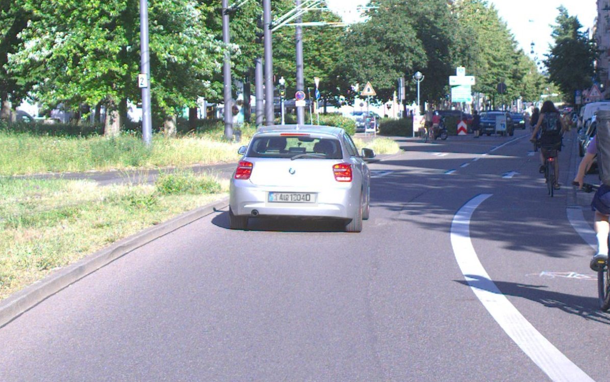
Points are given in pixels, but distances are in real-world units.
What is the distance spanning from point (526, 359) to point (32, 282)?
210 inches

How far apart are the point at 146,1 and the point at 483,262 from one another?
37273 millimetres

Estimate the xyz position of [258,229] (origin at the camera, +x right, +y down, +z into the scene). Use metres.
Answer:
(-0.62, 0.50, 23.06)

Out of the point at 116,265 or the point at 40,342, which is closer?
the point at 40,342

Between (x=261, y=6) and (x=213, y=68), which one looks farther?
(x=261, y=6)

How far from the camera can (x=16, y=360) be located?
36.4ft

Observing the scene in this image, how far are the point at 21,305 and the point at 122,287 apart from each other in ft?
8.71

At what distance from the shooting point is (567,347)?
12259 millimetres

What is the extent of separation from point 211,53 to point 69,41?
4.75 meters

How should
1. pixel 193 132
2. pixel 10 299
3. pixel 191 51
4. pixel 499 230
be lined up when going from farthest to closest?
1. pixel 193 132
2. pixel 191 51
3. pixel 499 230
4. pixel 10 299

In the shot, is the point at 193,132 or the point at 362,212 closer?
the point at 362,212

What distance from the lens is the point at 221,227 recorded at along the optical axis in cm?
2387

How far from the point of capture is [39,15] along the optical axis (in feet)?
218

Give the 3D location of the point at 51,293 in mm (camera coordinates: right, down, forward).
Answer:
(-2111, 852, 14526)

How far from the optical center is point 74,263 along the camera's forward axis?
17.0 metres

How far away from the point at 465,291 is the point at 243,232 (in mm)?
7241

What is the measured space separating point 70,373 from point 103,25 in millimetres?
45491

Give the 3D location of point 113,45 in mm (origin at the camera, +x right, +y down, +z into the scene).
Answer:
(-5961, -4505, 54253)

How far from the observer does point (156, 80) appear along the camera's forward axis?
2054 inches

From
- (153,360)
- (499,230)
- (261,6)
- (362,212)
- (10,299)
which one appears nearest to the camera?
(153,360)

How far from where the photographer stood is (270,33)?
66337mm

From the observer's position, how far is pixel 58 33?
5621 cm

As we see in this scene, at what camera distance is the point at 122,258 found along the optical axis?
18.3 metres
